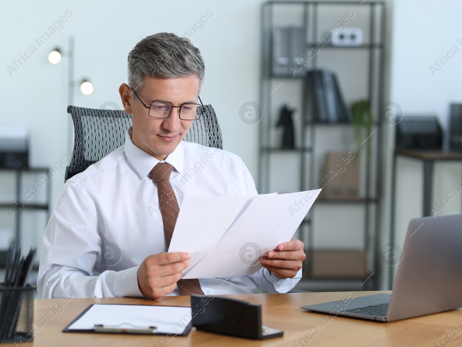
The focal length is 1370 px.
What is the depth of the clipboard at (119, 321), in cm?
369.1
